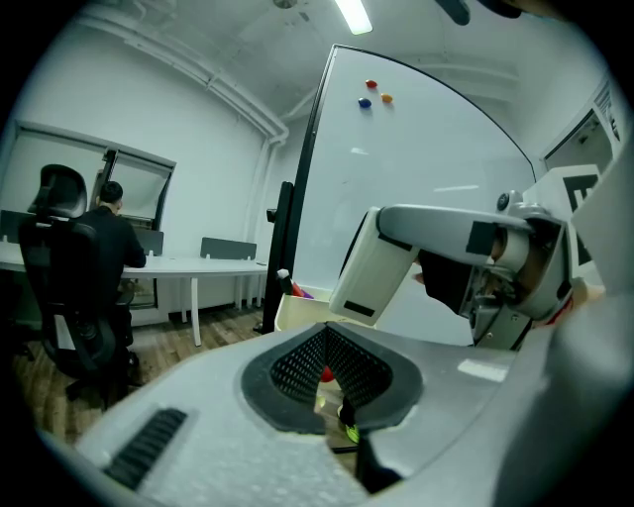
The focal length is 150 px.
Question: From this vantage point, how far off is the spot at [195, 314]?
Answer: About 42.2 in from the camera.

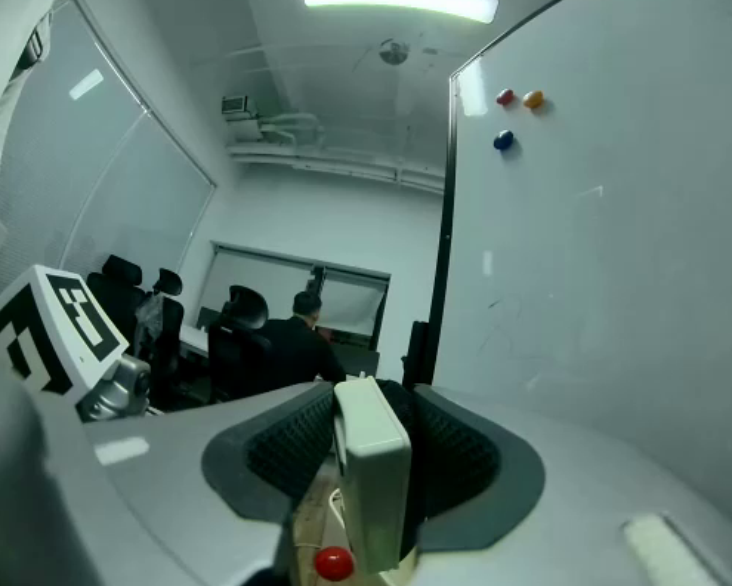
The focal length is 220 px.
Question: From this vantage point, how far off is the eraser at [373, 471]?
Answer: About 2.7 in from the camera.

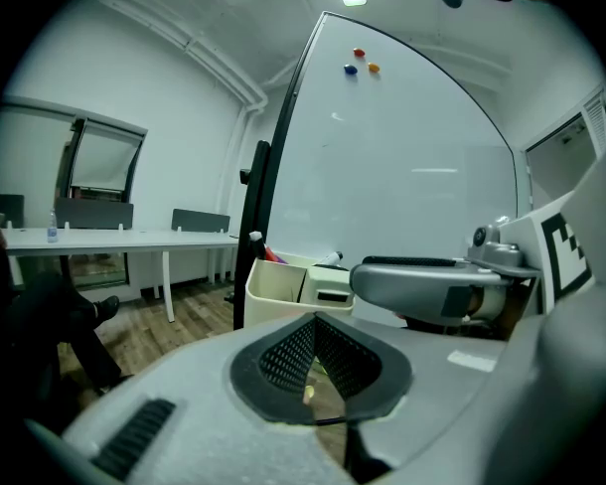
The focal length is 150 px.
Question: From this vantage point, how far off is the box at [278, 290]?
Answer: About 7.4 in from the camera.

